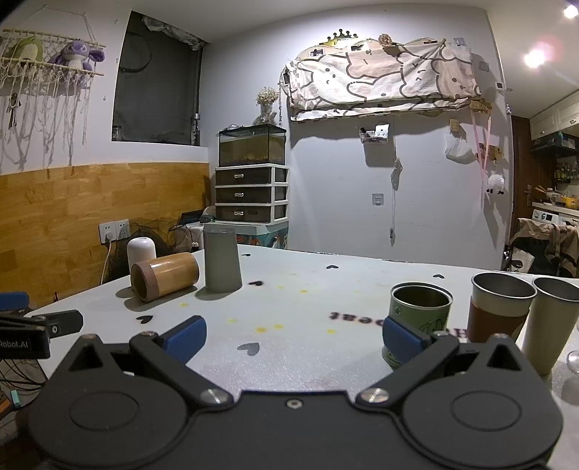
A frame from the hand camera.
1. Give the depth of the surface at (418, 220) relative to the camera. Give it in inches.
Approximately 45.2 in.
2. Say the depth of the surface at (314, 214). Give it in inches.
Close to 54.3 in.
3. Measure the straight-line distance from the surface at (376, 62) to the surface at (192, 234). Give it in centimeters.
Approximately 121.6 cm.
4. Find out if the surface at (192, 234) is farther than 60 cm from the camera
Yes.
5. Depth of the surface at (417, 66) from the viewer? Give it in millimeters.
Depth: 981 mm.
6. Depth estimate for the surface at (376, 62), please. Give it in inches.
Looks like 41.9 in.
